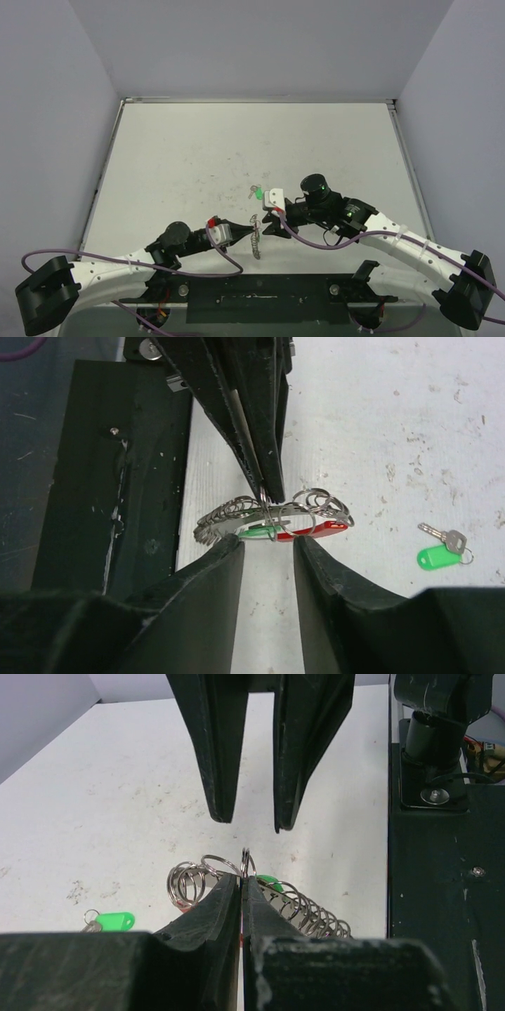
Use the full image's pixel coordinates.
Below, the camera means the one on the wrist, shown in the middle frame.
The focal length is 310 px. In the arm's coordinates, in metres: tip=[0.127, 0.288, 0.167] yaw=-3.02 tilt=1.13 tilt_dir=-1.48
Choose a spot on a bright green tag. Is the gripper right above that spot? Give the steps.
Bright green tag: at (438, 556)
Spot straight below the gripper: (261, 564)
Gap right in the image: about 0.186 m
Gap up in the image: about 0.006 m
Image right, in the arm's axes = (cos(yaw), sin(yaw)) = (cos(-3.02), sin(-3.02)) = (-0.993, -0.121)
Image up, in the arm's axes = (-sin(yaw), cos(yaw)) = (0.121, -0.993)
Move = gap right * image right + gap up * image up = 0.186 * (-0.993, -0.121) + 0.006 * (0.121, -0.993) = (-0.184, -0.028) m
Goal = tip + move = (0.127, 0.288) + (-0.184, -0.028) = (-0.057, 0.260) m
Length of the move = sqrt((-0.184)^2 + (-0.028)^2) = 0.186 m
Lined up (within 0.02 m)? 0.186 >= 0.02, so no
